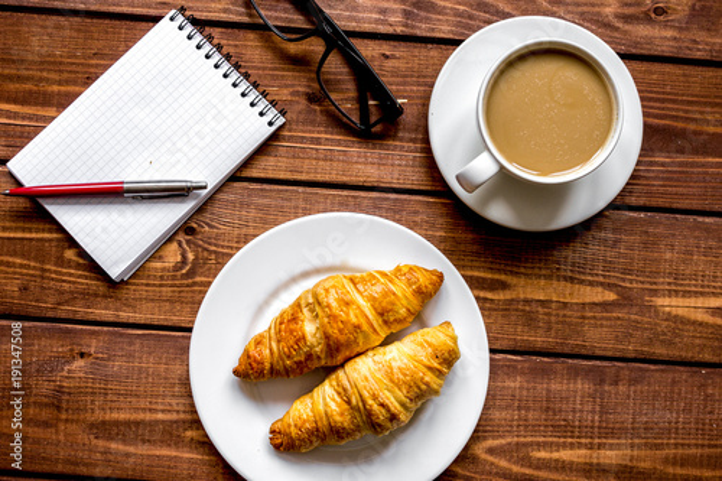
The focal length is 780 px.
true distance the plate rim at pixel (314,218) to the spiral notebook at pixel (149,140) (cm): 12
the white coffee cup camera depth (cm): 46
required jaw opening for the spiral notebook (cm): 11
